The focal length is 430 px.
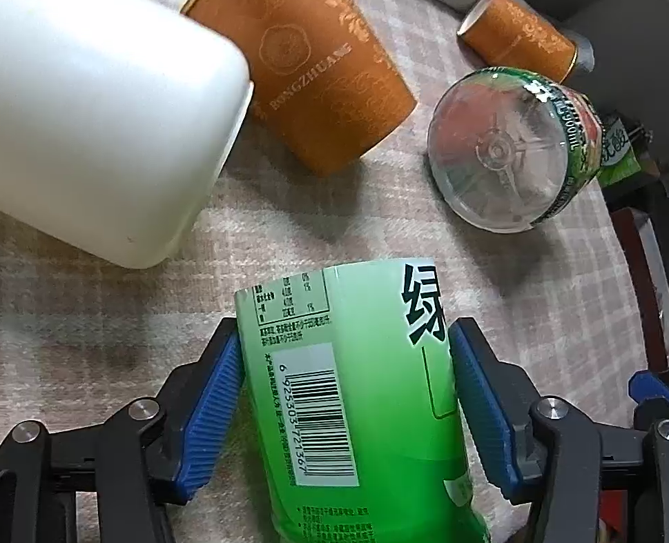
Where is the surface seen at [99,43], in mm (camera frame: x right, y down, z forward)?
(-50, -46, 70)

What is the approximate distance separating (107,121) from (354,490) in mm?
96

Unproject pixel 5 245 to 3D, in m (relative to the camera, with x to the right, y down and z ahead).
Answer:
(-0.104, -0.004, 0.105)

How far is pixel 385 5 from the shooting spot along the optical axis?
0.251 m

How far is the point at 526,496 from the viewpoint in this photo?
6.8 centimetres

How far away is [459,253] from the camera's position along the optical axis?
217 millimetres

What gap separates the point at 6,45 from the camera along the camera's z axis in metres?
0.059

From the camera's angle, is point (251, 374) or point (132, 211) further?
point (251, 374)

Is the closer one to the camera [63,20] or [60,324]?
[63,20]

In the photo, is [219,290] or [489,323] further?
[489,323]

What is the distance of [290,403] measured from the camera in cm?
9.9

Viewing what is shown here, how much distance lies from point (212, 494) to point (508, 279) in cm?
19.2

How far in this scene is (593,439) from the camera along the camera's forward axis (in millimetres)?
67

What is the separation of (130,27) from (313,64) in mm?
69

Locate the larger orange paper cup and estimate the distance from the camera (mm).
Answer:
(299, 52), 127 mm

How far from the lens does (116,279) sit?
12.4 centimetres

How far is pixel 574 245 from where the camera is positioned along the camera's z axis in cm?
29.9

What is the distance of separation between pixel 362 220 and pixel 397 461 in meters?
0.117
